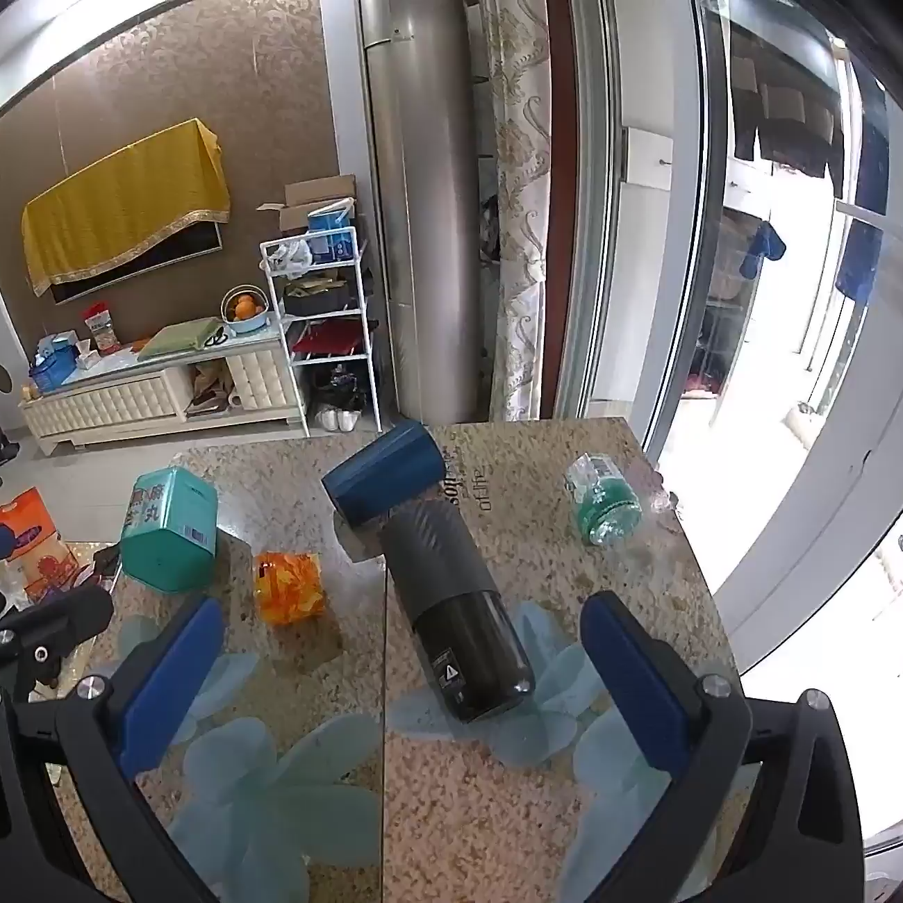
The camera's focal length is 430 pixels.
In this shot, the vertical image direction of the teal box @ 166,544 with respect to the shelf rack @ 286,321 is down.
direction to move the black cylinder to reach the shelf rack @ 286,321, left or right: left
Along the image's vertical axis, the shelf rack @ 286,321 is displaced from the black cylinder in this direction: up.
